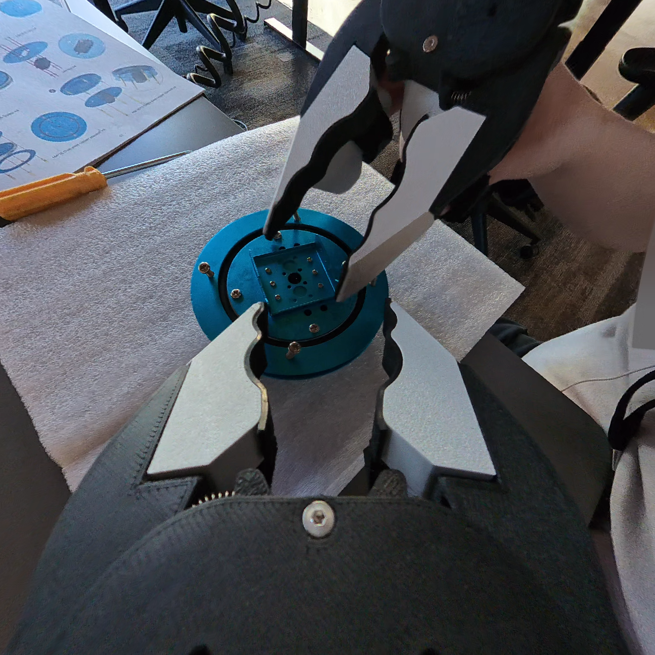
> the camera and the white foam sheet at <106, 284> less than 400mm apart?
yes
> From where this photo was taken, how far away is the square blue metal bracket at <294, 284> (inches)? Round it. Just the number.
7
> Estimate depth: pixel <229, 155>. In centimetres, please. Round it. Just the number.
25
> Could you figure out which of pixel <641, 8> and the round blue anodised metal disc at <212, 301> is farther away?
pixel <641, 8>
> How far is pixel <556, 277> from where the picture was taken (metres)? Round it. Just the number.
1.18
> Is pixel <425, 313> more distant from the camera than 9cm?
yes
